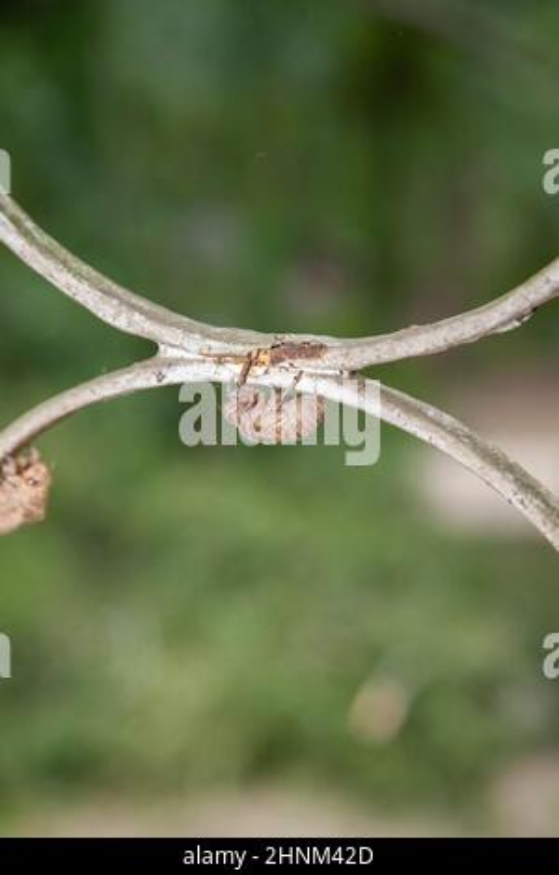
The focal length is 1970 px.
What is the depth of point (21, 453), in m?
0.504
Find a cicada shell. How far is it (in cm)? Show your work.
Location: (272, 414)
Opposite edges: (224, 410), (323, 417)
Size in pixels = sqrt((323 - 224)^2 + (417 - 410)^2) = 99 px
Actual size: about 2.4 cm
Depth = focal length * actual size / size in pixels = 1970 * 2.4 / 99 = 47.8 cm
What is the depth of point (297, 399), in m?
0.476
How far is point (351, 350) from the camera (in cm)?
46.1
